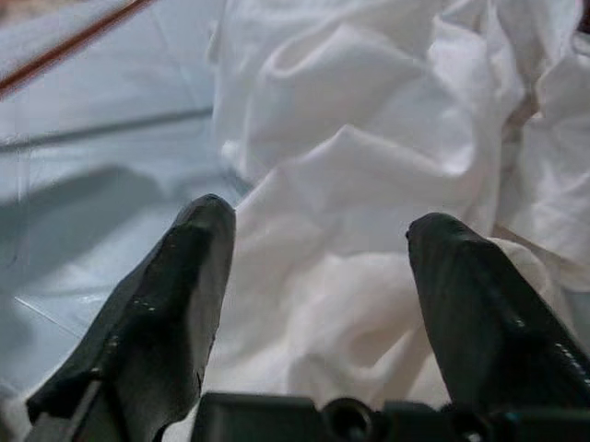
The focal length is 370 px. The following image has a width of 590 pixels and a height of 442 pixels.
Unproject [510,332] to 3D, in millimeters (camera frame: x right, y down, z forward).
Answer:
(35, 19, 60)

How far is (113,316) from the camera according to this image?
59 millimetres

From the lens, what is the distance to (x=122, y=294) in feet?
0.20

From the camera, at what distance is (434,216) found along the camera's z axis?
0.303ft

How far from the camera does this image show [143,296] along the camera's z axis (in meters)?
0.06

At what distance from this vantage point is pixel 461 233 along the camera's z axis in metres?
0.08

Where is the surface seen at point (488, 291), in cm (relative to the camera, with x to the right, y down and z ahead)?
(3.4, 1.3, 6.6)

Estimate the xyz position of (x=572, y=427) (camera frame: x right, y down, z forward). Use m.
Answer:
(0.044, 0.033, 0.059)

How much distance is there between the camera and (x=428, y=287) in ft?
0.29

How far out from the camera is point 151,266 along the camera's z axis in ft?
0.22

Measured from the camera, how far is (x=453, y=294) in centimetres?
7.5

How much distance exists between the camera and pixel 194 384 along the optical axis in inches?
2.78
